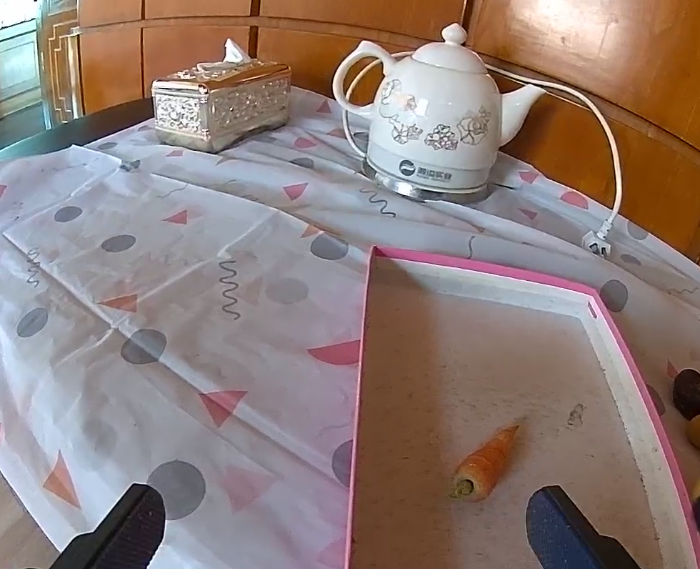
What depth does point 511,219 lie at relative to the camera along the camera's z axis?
0.467 metres

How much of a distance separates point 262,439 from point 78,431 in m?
0.106

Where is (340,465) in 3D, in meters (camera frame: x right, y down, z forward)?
(-0.005, 0.089, 0.205)

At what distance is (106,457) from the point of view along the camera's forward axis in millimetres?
190

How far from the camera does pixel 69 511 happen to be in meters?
0.178

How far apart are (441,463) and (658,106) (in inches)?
19.65

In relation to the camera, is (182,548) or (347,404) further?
(347,404)

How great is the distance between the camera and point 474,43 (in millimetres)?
514

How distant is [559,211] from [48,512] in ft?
1.926

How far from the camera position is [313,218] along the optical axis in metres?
0.399

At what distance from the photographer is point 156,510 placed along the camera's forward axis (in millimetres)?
91

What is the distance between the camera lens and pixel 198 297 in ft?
0.979

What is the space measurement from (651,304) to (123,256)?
48.0 cm

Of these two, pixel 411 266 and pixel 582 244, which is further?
pixel 582 244

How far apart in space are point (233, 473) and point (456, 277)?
21.3 cm

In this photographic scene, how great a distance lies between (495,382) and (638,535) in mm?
133

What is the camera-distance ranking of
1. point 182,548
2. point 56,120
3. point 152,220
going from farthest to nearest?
point 56,120, point 152,220, point 182,548

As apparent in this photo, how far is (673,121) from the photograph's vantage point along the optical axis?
403 millimetres

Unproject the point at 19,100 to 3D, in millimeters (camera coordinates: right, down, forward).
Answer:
(-2899, -1819, 2879)

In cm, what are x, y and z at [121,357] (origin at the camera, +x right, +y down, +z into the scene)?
(-14.0, 4.1, 24.2)

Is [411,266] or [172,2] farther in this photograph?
[172,2]

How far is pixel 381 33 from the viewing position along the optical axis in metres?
0.584

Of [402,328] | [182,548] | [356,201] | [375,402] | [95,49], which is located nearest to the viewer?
[182,548]
